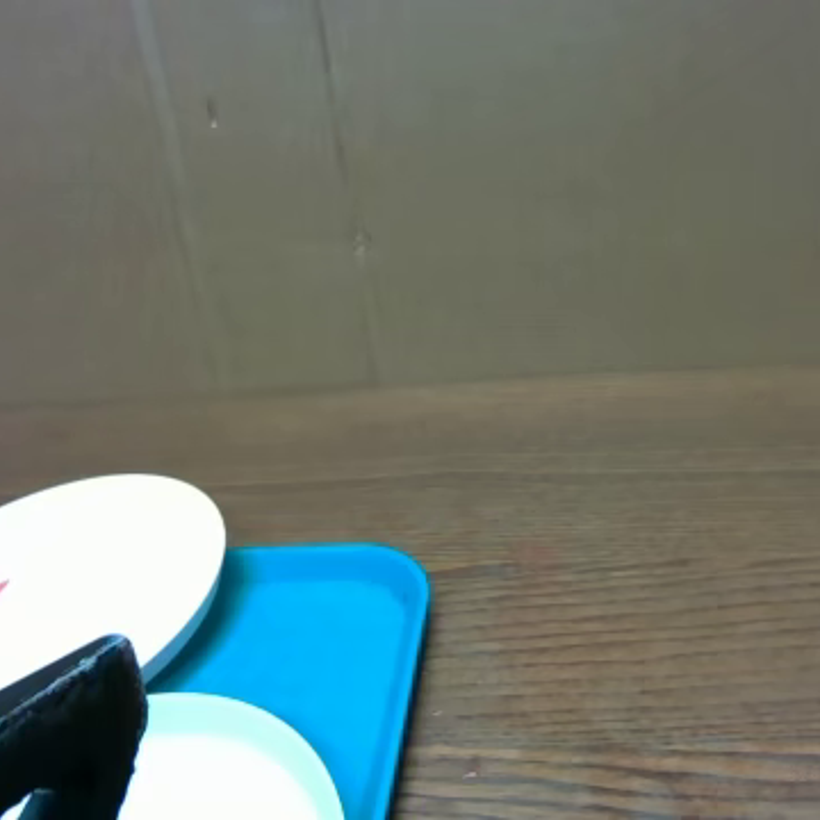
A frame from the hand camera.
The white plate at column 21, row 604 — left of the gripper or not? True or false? True
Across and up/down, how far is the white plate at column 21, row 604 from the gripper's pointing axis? Left by 25.7 cm, down by 19.1 cm
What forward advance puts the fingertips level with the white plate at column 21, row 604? Around 24.3 cm
